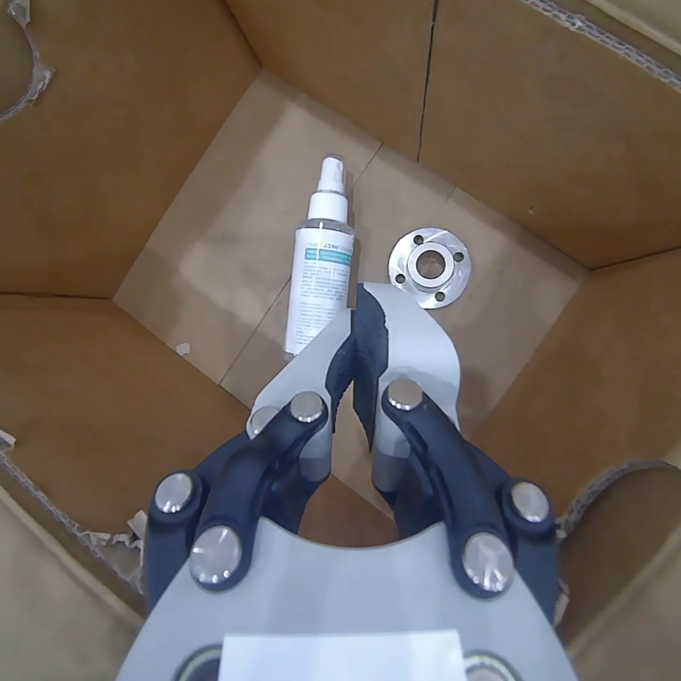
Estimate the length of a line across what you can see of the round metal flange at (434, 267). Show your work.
Physical size ≈ 5.6 cm
Edge pixels: (399, 240), (463, 290)
Size in the image = sqrt((463 - 399)^2 + (290 - 240)^2) = 81 px
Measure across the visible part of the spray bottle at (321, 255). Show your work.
Physical size ≈ 3.7 cm
Edge pixels: (294, 253), (351, 259)
Size in the image = sqrt((351 - 294)^2 + (259 - 253)^2) = 57 px
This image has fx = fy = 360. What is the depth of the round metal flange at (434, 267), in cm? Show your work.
Depth = focal length * physical size / size in the image = 360 * 5.6 / 81 = 24.9 cm
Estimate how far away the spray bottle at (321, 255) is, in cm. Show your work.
Depth = focal length * physical size / size in the image = 360 * 3.7 / 57 = 23.4 cm
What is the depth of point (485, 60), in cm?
13.2
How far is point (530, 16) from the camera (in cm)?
10.5
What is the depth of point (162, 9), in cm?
18.4
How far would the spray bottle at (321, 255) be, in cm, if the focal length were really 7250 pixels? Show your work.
Depth = focal length * physical size / size in the image = 7250 * 3.7 / 57 = 470.6 cm
